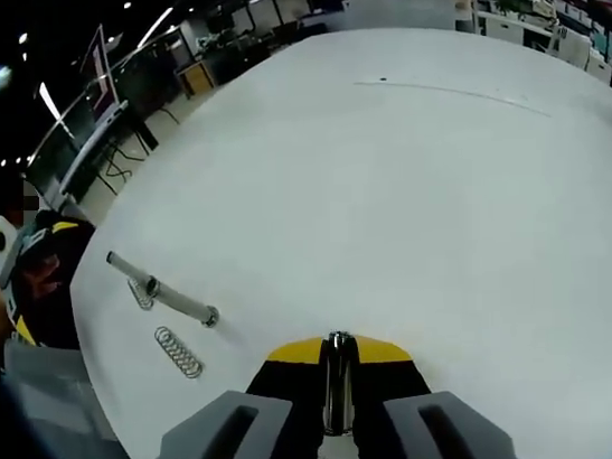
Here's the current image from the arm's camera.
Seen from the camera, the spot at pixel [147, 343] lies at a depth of 16.6 centimetres.
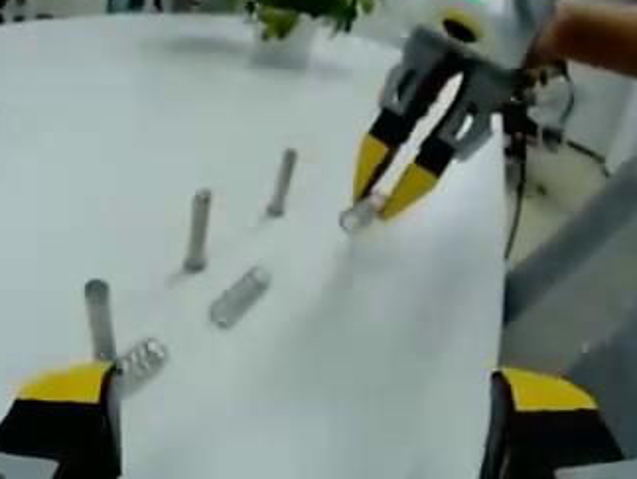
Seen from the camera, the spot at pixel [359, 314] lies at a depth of 27.9 centimetres.
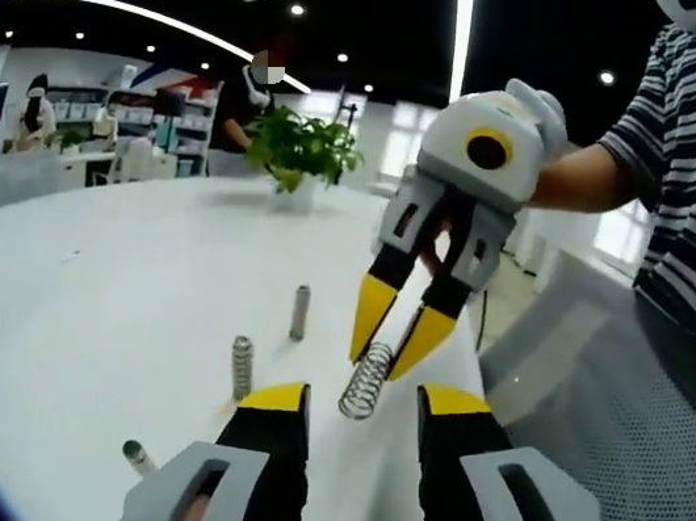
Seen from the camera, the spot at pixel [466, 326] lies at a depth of 37.2 centimetres.
